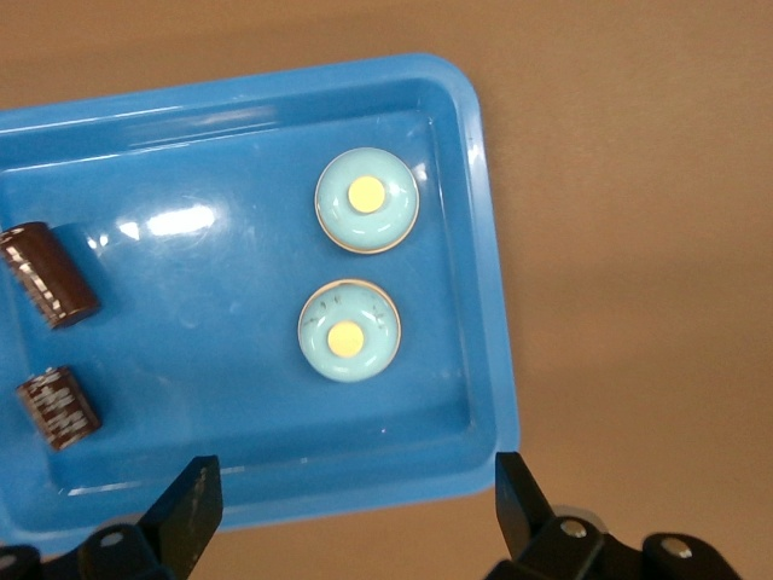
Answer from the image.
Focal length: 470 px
Is the bright-blue tray at 175,192 to the gripper's left or to its right?
Answer: Left.
depth from camera for the bright-blue tray at 175,192
Measure in mm.
Answer: It's about 296 millimeters away.
From the gripper's perspective, how far above or below its aim is the bright-blue tray at 175,192, in mm?
Answer: Approximately 107 millimeters up.
